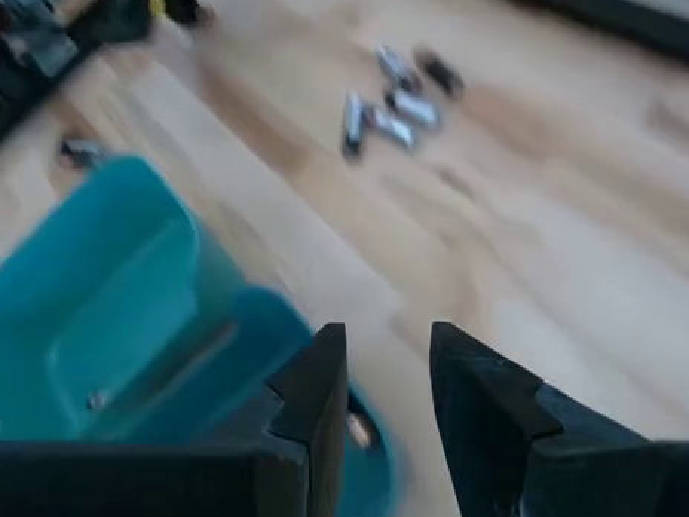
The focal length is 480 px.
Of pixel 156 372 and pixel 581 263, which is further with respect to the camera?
pixel 156 372

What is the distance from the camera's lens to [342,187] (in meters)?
0.365

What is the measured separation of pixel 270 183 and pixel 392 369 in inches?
7.28

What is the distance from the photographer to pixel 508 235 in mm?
303

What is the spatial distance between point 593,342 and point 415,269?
0.365 ft

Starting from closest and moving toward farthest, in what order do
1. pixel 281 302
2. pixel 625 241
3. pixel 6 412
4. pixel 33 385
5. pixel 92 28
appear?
pixel 281 302
pixel 625 241
pixel 6 412
pixel 33 385
pixel 92 28

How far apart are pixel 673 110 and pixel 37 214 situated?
0.561 m

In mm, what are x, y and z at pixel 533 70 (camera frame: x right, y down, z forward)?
(134, -133, 344)

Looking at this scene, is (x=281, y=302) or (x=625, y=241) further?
(x=625, y=241)

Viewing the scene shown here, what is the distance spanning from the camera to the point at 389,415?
11.22 inches

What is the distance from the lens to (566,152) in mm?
311

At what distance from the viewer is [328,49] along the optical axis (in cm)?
43.3

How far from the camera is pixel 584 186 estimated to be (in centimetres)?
29.8

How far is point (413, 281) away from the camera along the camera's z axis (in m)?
0.314

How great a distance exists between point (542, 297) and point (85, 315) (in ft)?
1.176

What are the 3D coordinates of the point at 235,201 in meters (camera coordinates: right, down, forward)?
(-0.091, -0.047, 0.399)

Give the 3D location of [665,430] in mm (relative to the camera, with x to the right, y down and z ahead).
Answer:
(157, 84, 235)

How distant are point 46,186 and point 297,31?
0.313 meters

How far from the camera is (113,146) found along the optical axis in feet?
1.619

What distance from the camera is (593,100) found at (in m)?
0.319

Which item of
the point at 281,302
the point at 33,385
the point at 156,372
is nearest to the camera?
the point at 281,302

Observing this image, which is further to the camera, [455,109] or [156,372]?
[455,109]

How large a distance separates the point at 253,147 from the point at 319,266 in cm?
13.9
